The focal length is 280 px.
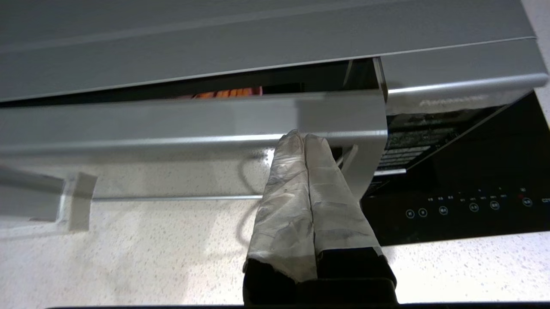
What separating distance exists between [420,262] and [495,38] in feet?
1.083

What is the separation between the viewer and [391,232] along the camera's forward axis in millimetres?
418

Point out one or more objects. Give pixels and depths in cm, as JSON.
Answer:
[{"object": "microwave", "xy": [258, 137], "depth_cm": 17.8}]

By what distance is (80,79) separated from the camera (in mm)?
207

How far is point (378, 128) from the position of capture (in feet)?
0.567

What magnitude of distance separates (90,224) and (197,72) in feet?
1.390

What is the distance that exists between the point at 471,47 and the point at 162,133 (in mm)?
214

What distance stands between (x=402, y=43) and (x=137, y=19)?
20.2 centimetres

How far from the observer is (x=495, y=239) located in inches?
16.16

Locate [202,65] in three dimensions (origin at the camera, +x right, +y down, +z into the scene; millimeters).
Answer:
(-53, -66, 201)

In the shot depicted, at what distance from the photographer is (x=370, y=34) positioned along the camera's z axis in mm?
200

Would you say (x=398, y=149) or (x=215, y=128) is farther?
(x=398, y=149)

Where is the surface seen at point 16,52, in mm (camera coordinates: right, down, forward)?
(-203, -83, 220)

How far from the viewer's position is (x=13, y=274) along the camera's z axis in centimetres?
47.3

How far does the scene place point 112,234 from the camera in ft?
1.543

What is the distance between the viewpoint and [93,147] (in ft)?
0.616

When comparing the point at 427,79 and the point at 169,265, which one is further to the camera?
the point at 169,265

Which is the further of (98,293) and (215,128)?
(98,293)
